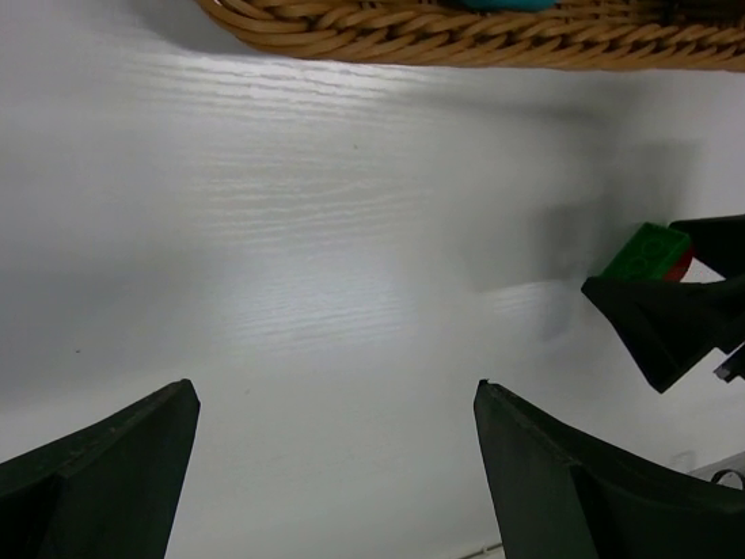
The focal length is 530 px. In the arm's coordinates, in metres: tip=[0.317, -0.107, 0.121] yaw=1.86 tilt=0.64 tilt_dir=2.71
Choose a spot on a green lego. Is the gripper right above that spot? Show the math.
Green lego: pixel (645, 251)
Spot straight below the gripper: (230, 277)
Gap right in the picture: about 0.271 m
Gap up in the picture: about -0.018 m (measured parallel to the ground, though from here the point appears above the landing spot)
Picture right, in the arm's axes = (cos(yaw), sin(yaw)) = (cos(1.86), sin(1.86)) = (-0.285, 0.958)
Picture up, in the arm's axes = (-sin(yaw), cos(yaw)) = (-0.958, -0.285)
Move = gap right * picture right + gap up * picture up = 0.271 * (-0.285, 0.958) + (-0.018) * (-0.958, -0.285) = (-0.060, 0.265) m
New position = tip + move = (0.317, -0.107) + (-0.060, 0.265) = (0.257, 0.158) m
Length of the move = sqrt((-0.060)^2 + 0.265^2) = 0.272 m
Lined up (within 0.02 m)? 0.272 >= 0.02, so no
